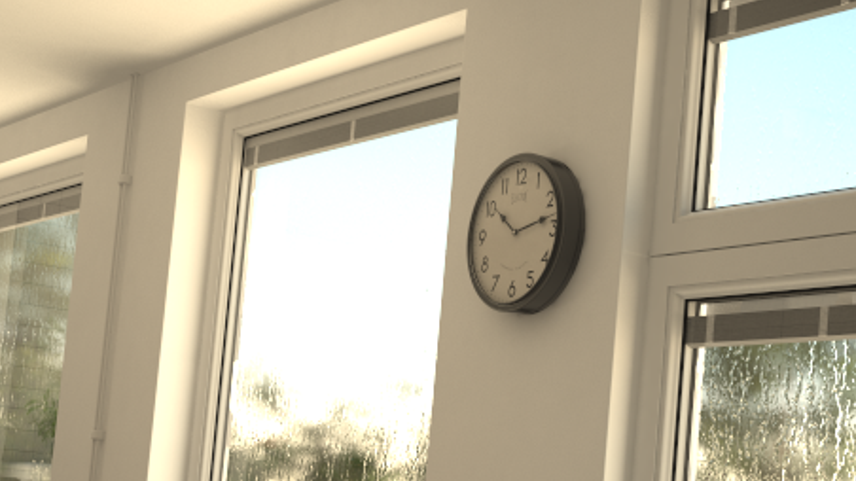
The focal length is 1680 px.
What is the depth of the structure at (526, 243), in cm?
387.4
